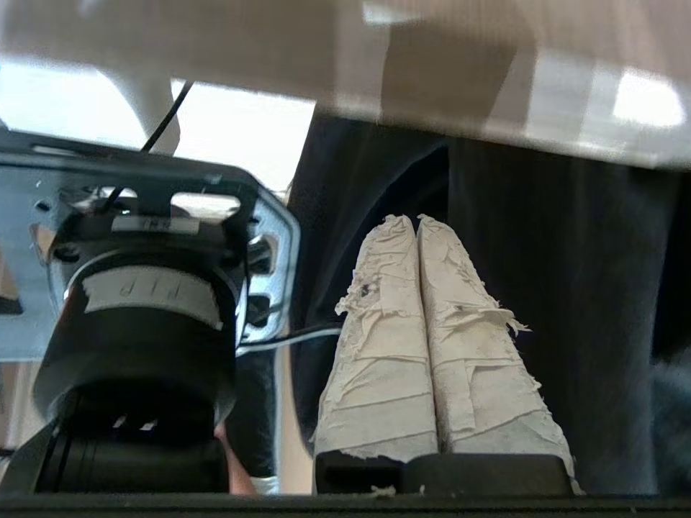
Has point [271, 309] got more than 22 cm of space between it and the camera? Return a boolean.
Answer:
true
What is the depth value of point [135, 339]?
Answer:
approximately 20.7 cm
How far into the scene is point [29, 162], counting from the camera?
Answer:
approximately 23.2 cm
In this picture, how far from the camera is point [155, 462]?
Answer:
approximately 18.1 cm
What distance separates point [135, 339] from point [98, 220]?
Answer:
approximately 7.9 cm
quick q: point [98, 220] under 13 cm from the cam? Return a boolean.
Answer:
false
